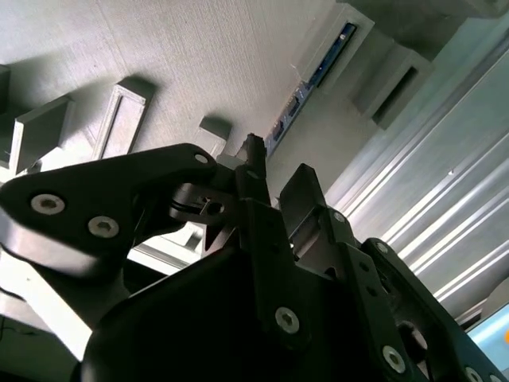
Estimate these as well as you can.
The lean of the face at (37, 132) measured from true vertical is 2°.
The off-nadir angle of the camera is 32°.
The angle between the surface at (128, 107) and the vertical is 84°.
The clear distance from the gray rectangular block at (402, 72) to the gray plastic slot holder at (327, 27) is 2.0 cm.
